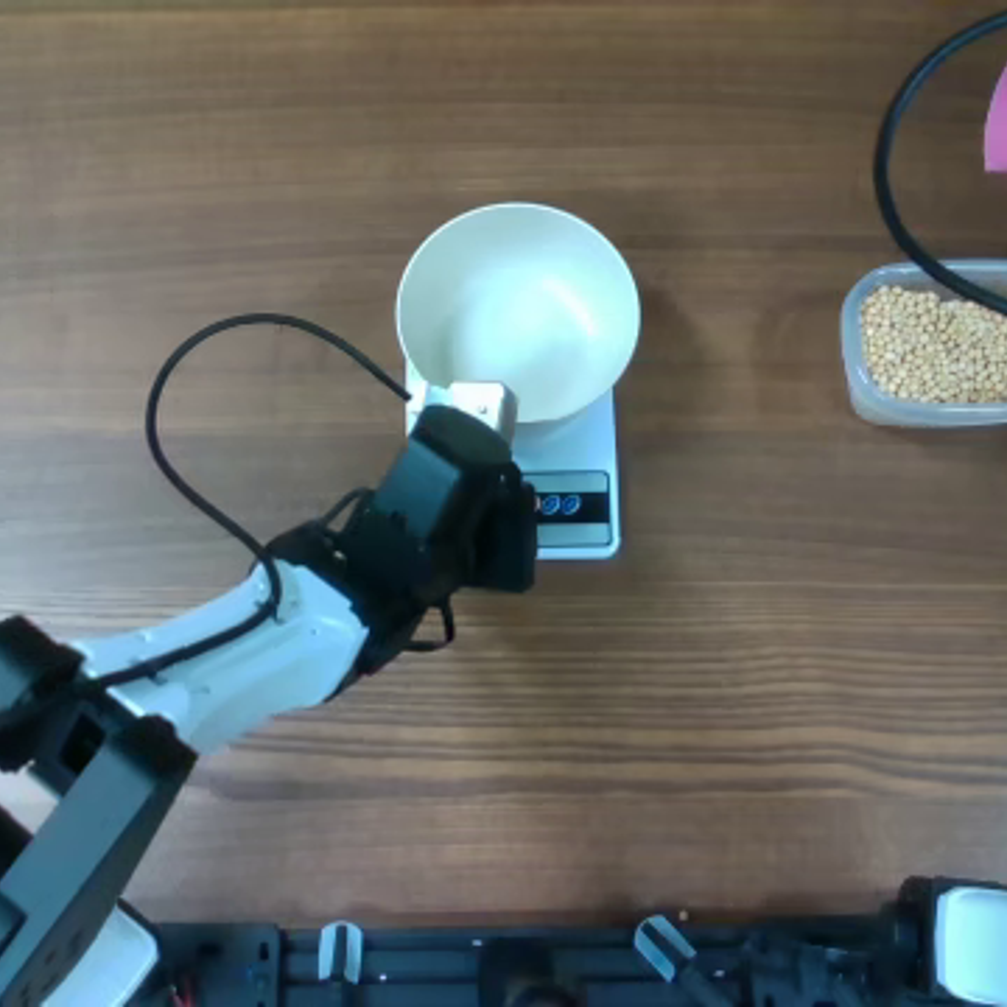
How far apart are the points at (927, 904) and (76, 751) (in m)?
0.47
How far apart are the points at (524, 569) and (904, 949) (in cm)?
30.3
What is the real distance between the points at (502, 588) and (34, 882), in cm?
41.2
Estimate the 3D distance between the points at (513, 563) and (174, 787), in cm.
37.6
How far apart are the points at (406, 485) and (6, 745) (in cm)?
25.6
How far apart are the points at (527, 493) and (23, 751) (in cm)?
38.0
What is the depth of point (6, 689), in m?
0.45
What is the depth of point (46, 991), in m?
0.47
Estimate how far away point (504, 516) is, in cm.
79.2
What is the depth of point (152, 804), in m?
0.44
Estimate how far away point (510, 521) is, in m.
0.79
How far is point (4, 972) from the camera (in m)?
0.43
